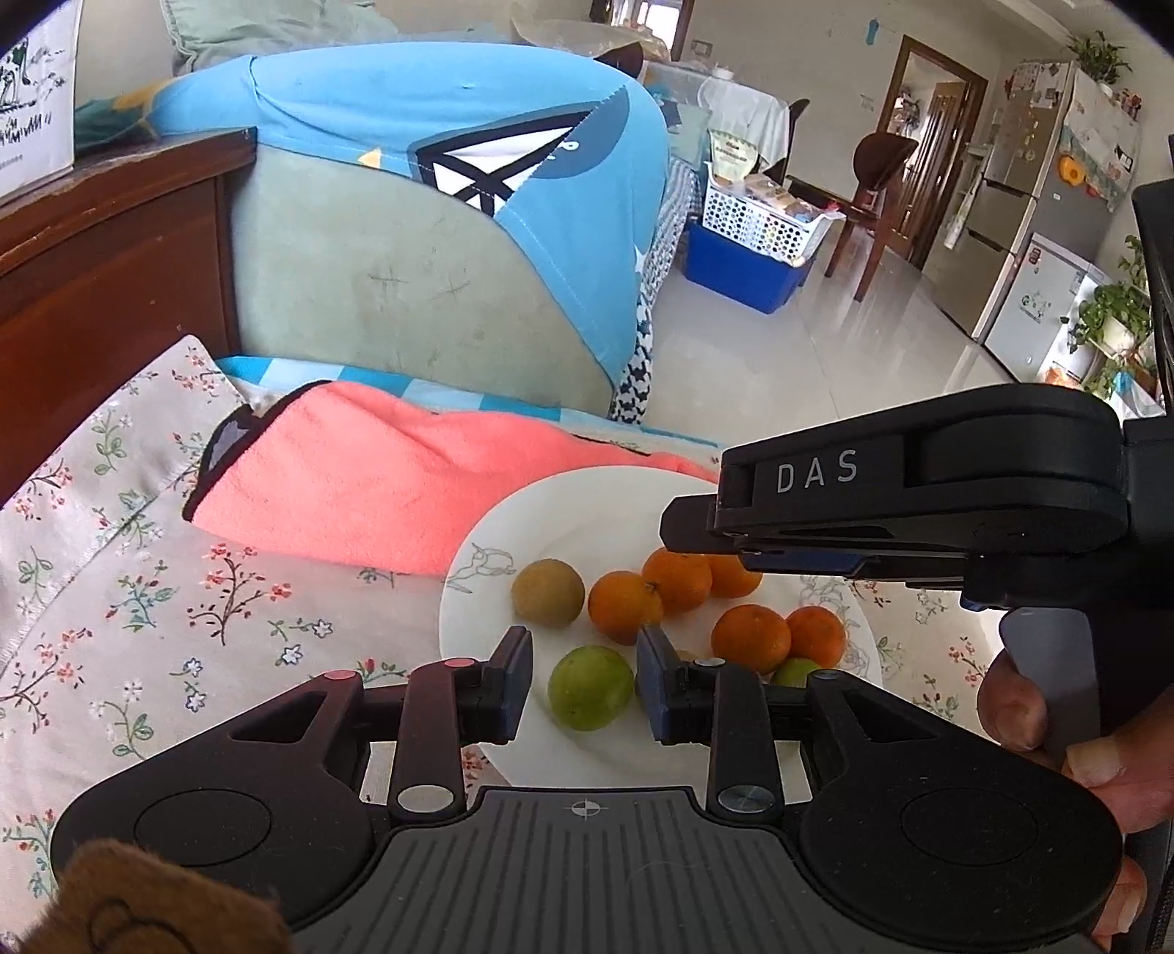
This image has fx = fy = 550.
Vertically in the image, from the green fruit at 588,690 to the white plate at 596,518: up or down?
up
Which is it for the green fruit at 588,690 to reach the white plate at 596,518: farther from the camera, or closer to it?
farther
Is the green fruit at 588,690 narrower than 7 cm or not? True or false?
true
